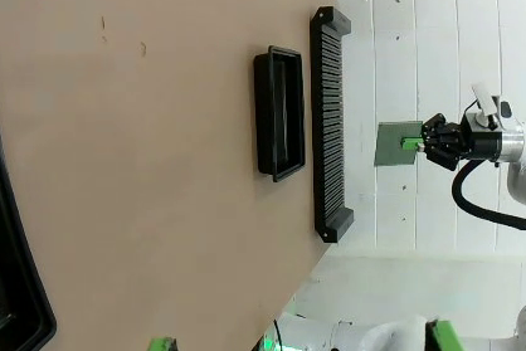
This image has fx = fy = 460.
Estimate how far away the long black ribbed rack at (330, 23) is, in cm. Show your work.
Actual size ≈ 47.2 cm
Edges: (330, 6), (333, 242)
Size in the image = √((333 − 330)² + (242 − 6)²) = 236 px
Depth = focal length × actual size / size in the image = 460 × 47.2 / 236 = 92.0 cm
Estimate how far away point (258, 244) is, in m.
0.644
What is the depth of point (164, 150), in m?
0.411
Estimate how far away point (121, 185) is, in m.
0.353
